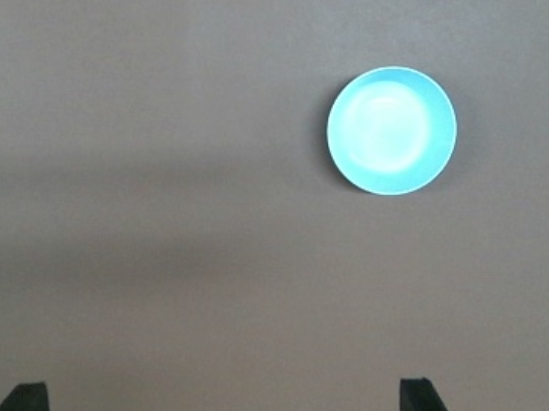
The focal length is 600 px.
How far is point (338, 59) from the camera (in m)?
0.586
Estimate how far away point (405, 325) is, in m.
0.625
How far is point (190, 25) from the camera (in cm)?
58.5
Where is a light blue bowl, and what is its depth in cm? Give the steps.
Position in the image: (391, 132)
Endpoints: (327, 130), (456, 130)
Apparent size = 456 - 327 = 129 px
Real size ≈ 12.2 cm
Depth = focal length * real size / apparent size = 600 * 12.2 / 129 = 56.7 cm
